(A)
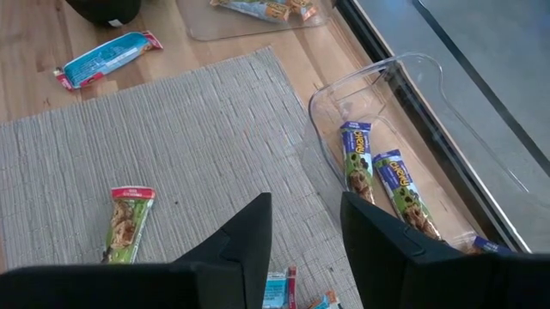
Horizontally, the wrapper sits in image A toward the right.
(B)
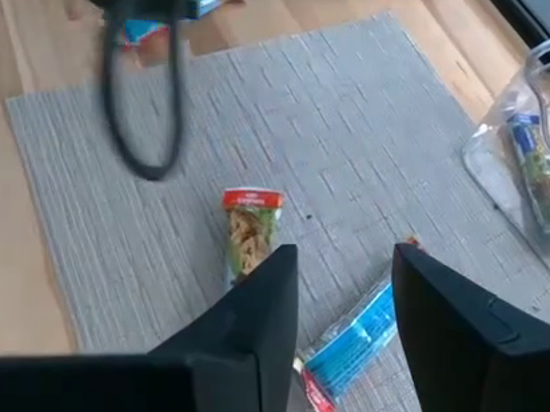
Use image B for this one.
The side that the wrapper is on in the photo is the right.
